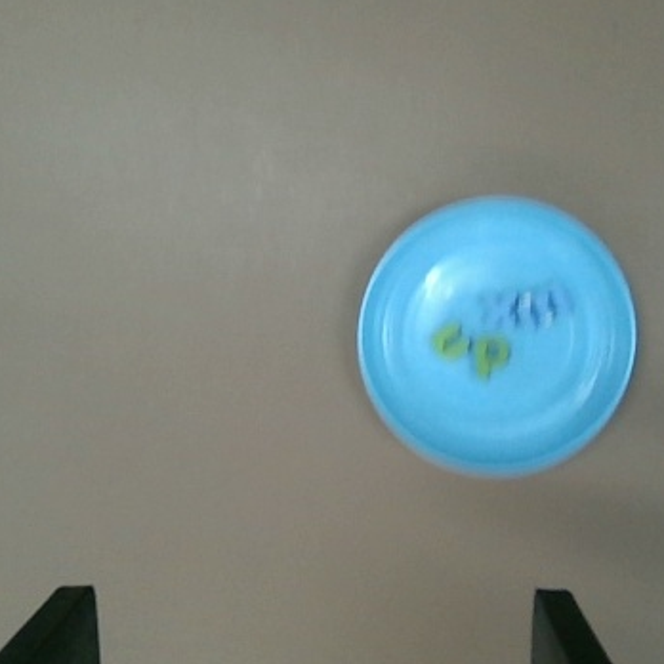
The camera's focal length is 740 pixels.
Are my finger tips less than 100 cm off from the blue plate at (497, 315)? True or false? true
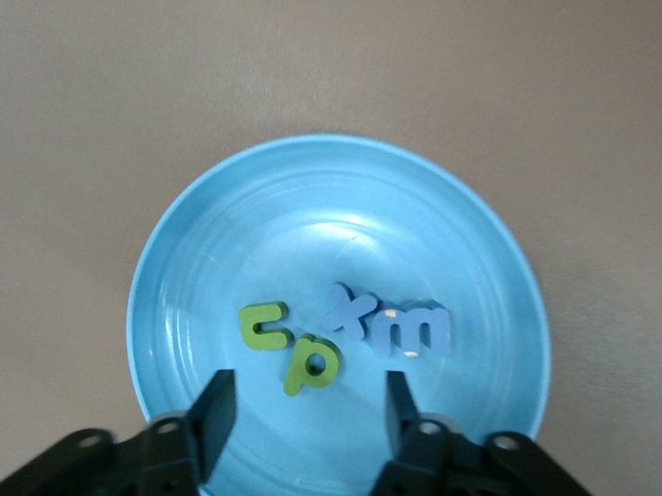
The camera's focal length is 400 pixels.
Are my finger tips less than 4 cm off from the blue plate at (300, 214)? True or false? false
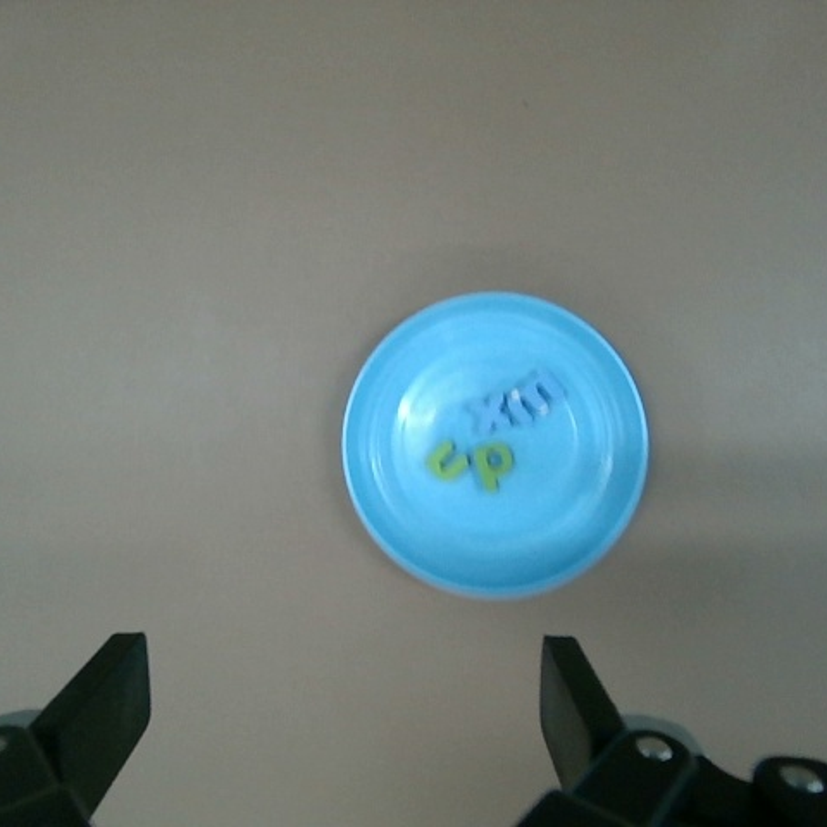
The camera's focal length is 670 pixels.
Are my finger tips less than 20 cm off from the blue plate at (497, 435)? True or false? false
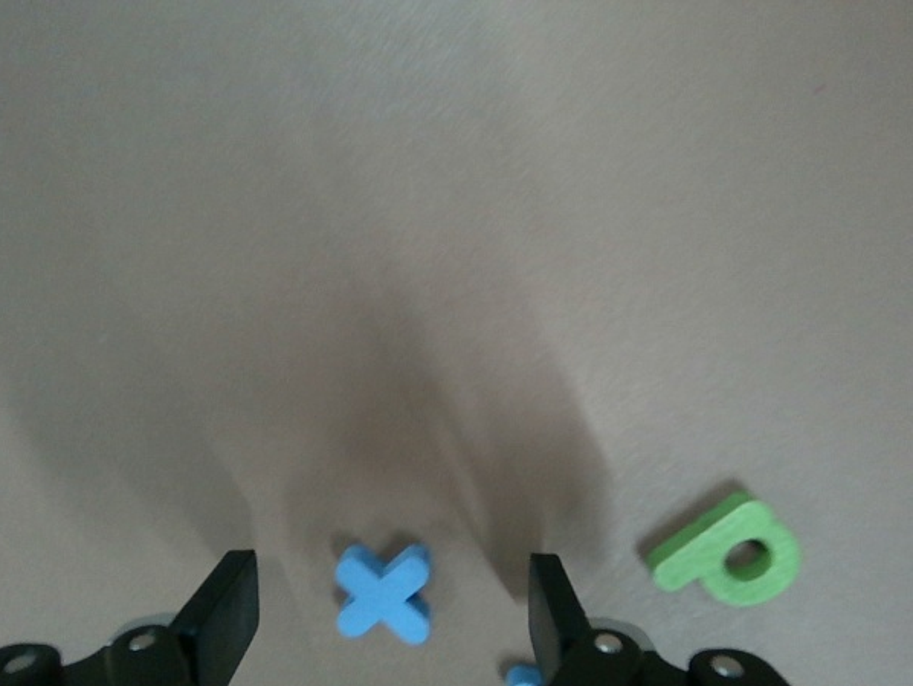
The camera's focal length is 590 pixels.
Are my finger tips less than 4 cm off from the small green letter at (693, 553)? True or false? false
